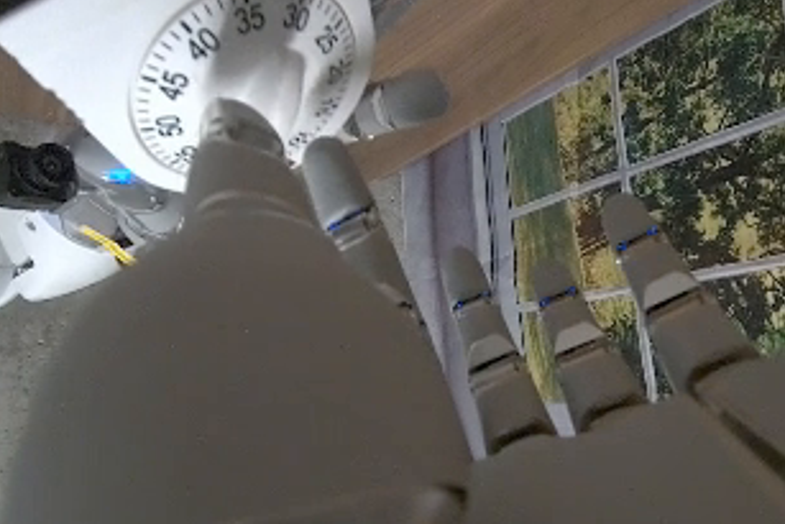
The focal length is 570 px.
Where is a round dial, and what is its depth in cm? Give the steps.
Location: (259, 44)
Edge pixels: (133, 84), (355, 63)
Apparent size = sqrt((355 - 133)**2 + (84 - 63)**2) = 223 px
Physical size ~ 6.0 cm
Distance = focal length * physical size / apparent size = 570 * 6.0 / 223 = 15.3 cm
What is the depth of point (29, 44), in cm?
11.8
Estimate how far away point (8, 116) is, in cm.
76.4
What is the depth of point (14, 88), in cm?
70.0
